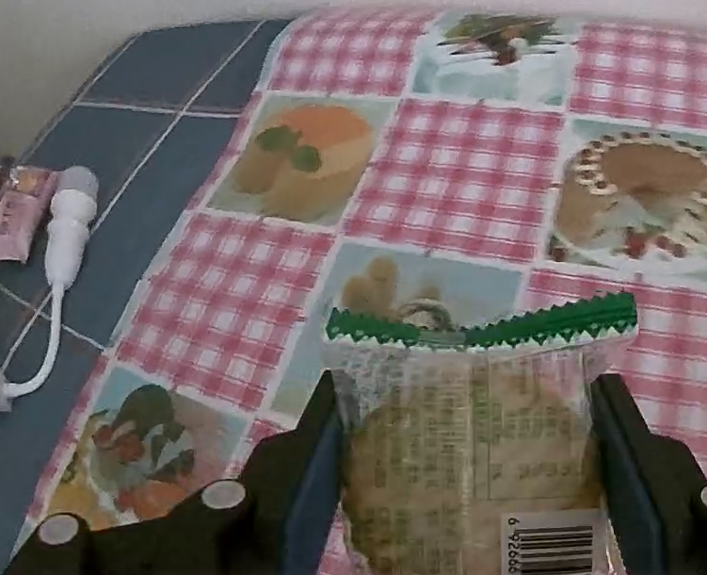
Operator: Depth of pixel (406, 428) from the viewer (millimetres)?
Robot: 102 millimetres
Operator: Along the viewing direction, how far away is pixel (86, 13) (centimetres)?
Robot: 69.0 centimetres
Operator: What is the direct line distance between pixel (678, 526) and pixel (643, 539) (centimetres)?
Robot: 0.6 centimetres
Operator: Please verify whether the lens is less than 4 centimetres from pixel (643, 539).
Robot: no
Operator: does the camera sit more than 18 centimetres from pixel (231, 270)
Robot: yes
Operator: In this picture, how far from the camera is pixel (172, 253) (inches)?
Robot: 16.1 inches
